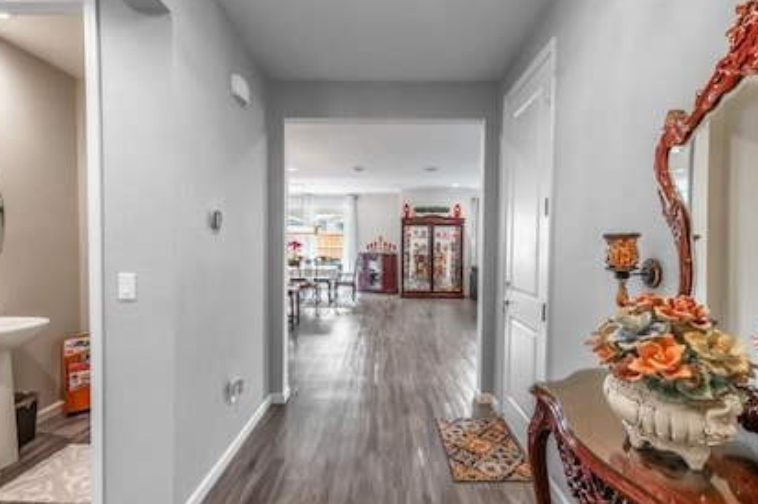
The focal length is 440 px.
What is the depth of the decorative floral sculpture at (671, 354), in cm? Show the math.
Edges: (588, 347), (744, 348)
True size ≈ 33.3 cm
Size in the image = √((744 - 588)² + (348 - 347)²) = 156 px
Depth = focal length × true size / size in the image = 440 × 33.3 / 156 = 93.9 cm
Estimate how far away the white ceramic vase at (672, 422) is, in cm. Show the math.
Edges: (601, 388), (742, 411)
True size ≈ 30.7 cm
Size in the image = √((742 - 601)² + (411 - 388)²) = 143 px
Depth = focal length × true size / size in the image = 440 × 30.7 / 143 = 94.5 cm
